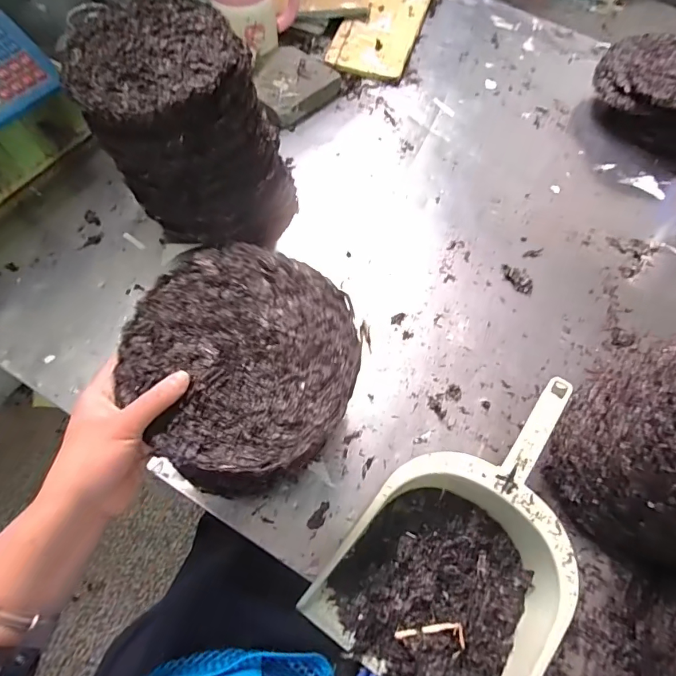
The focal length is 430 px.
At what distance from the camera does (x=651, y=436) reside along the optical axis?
0.361 meters

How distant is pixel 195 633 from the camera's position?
0.483 m

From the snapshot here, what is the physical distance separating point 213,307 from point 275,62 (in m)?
0.639

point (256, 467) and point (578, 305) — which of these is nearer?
point (256, 467)

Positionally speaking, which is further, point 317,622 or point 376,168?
point 376,168

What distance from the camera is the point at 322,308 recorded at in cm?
38.1

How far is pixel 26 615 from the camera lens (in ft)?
0.963

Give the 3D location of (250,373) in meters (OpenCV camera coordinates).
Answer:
(-0.073, 0.030, 0.366)

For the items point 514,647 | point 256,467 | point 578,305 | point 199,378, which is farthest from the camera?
point 578,305

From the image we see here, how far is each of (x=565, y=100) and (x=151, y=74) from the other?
0.742m

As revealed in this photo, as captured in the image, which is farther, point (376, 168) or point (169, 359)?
point (376, 168)

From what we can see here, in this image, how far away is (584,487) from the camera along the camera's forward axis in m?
0.455

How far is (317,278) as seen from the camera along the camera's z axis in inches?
15.43

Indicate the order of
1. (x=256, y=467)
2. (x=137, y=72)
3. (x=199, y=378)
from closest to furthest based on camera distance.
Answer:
(x=256, y=467), (x=199, y=378), (x=137, y=72)

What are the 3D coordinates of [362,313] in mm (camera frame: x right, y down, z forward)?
(36, -36, 608)

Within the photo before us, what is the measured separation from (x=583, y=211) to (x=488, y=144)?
0.207 meters

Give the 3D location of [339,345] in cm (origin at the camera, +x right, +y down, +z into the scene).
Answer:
(0.2, 0.6, 36.9)

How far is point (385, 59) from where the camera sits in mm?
831

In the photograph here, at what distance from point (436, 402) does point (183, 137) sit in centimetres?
44.0

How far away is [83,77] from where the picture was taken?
502mm

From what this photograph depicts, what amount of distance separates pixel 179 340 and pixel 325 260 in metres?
0.311

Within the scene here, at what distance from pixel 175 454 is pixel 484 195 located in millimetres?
627

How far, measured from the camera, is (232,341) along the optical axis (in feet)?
1.234
